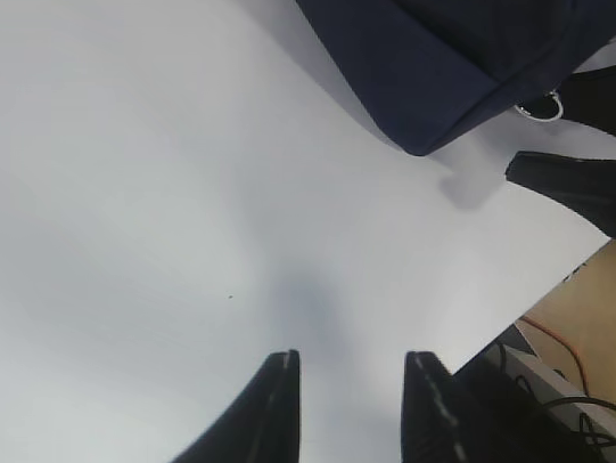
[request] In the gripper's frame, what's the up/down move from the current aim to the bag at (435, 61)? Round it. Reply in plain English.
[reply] The up/down offset of the bag from the tool axis, in the gripper's frame, is 6 centimetres up.
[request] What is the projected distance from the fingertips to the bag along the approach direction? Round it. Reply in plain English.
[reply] Along the gripper's pointing direction, the bag lies ahead of the fingertips by 19 centimetres.
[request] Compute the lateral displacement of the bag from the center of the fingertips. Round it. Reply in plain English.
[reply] The arm's lateral step to align the jaws with the bag is 4 centimetres to the right.
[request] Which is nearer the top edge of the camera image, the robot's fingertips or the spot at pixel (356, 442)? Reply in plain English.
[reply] The robot's fingertips are closer to the top edge than the spot at pixel (356, 442).
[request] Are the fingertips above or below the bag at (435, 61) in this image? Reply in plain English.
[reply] In the image, the fingertips are below the bag at (435, 61).
